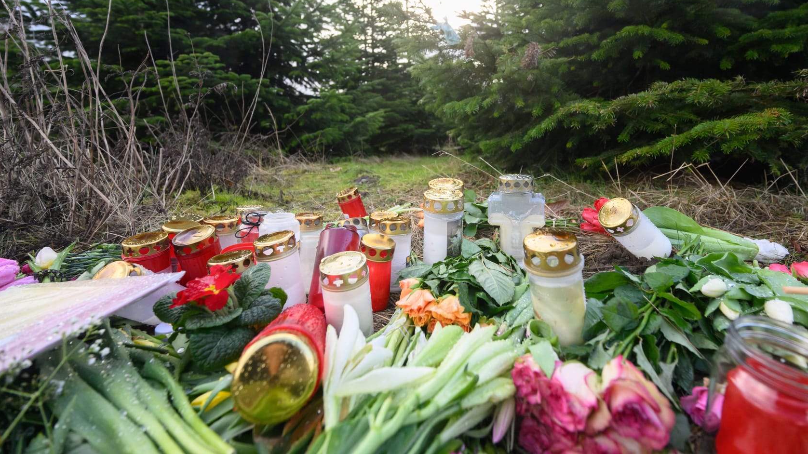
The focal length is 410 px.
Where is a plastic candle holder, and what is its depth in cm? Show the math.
Location: (556, 282)
Edge pixels: (544, 228), (570, 345)
Size in the image = √((570 - 544)² + (345 - 228)²) = 120 px
Actual size ≈ 12.7 cm
Distance from the camera = focal length · actual size / size in the image = 410 · 12.7 / 120 = 43.4 cm
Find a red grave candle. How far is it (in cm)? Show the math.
Location: (379, 267)
Edge pixels: (377, 233), (380, 311)
Size in the image = √((380 - 377)² + (311 - 233)²) = 78 px
Actual size ≈ 11.0 cm
Distance from the camera = focal length · actual size / size in the image = 410 · 11.0 / 78 = 57.8 cm
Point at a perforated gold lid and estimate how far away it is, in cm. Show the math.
Location: (551, 251)
Edge pixels: (525, 251), (578, 251)
Size in the image = 578 - 525 = 53 px
Actual size ≈ 5.6 cm
Distance from the camera = focal length · actual size / size in the image = 410 · 5.6 / 53 = 43.3 cm
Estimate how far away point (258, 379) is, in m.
0.348
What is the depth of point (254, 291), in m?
0.446
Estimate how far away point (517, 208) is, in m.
0.665
